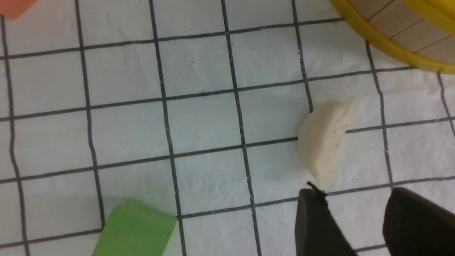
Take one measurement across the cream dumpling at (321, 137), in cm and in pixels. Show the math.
Physical span ~ 2.9 cm
Edge pixels: (299, 129), (342, 145)
Span in pixels = sqrt((342 - 299)**2 + (145 - 129)**2) = 46 px
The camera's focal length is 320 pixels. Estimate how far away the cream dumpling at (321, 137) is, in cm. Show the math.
Depth = focal length * physical span / span in pixels = 320 * 2.9 / 46 = 20.2 cm
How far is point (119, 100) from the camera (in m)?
0.21
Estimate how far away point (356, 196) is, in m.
0.22
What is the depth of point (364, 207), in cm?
22.0
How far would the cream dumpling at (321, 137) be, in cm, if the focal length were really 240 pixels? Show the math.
Depth = focal length * physical span / span in pixels = 240 * 2.9 / 46 = 15.1 cm
